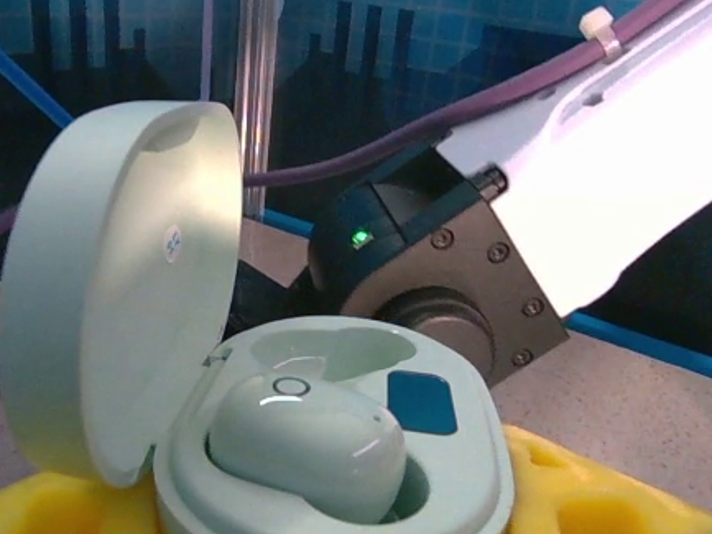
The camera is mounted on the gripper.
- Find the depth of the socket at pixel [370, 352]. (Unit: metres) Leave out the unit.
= 0.101
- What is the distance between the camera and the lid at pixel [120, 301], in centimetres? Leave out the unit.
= 7.6
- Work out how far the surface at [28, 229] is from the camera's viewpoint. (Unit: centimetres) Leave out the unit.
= 6.1
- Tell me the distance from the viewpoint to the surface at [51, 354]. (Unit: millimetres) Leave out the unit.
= 61
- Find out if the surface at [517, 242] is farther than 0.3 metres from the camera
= nope
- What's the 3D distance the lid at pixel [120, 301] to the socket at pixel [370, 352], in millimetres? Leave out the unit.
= 41
